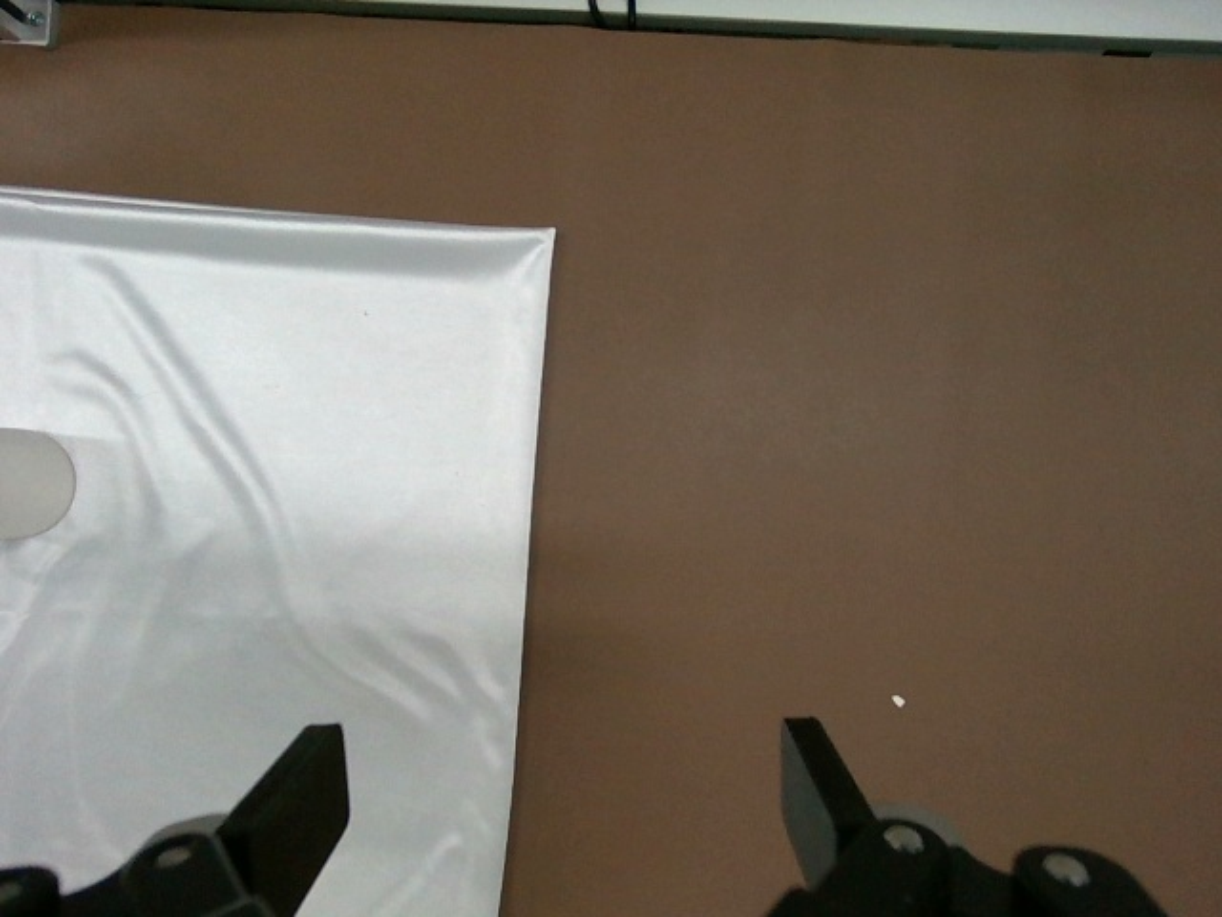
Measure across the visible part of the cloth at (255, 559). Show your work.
True span ≈ 42.6 cm
Edges: (12, 541), (524, 579)
Span in the image = √((524 − 12)² + (579 − 541)²) = 513 px
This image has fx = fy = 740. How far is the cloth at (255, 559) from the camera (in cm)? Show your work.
Depth = focal length × true span / span in the image = 740 × 42.6 / 513 = 61.5 cm
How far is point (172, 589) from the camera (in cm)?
60.1
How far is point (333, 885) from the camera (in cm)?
59.8
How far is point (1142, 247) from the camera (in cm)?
57.8
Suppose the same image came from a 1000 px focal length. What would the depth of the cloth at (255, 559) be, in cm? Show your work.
Depth = focal length × true span / span in the image = 1000 × 42.6 / 513 = 83.0 cm
